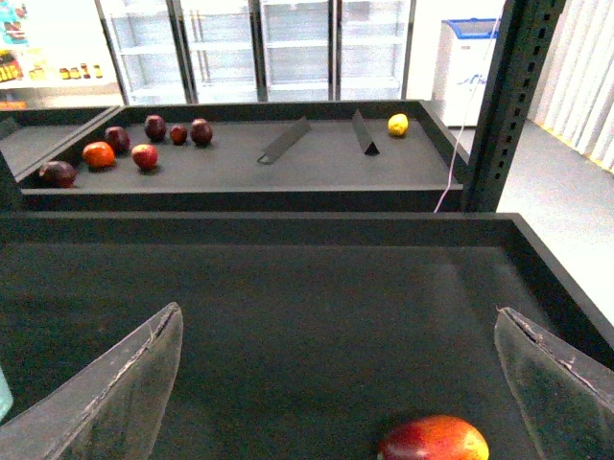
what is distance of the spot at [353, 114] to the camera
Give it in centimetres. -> Roughly 150.6 cm from the viewpoint.
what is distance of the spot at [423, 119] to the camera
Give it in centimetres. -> Roughly 140.1 cm from the viewpoint.
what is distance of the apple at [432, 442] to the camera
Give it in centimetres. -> Roughly 41.3 cm from the viewpoint.
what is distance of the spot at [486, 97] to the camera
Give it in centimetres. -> Roughly 71.2 cm from the viewpoint.
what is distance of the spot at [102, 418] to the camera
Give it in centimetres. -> Roughly 6.6 cm from the viewpoint.
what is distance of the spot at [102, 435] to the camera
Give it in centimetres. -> Roughly 6.7 cm from the viewpoint.
